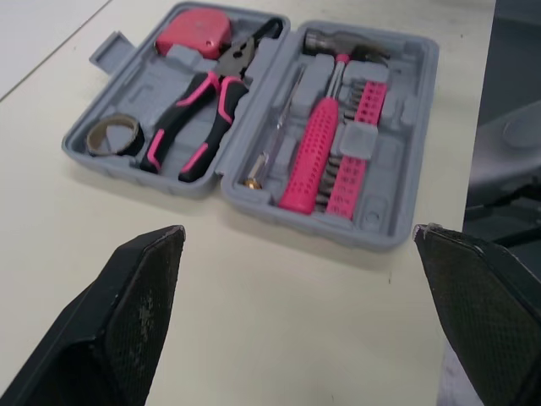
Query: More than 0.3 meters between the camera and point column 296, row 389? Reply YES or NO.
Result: NO
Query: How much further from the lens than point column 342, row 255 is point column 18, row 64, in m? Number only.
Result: 0.117
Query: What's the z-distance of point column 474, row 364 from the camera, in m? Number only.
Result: 0.073
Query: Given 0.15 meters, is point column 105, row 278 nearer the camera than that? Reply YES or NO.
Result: YES
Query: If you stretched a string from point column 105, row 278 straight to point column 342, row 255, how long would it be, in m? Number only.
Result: 0.161
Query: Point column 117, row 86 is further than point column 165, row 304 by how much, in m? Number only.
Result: 0.187
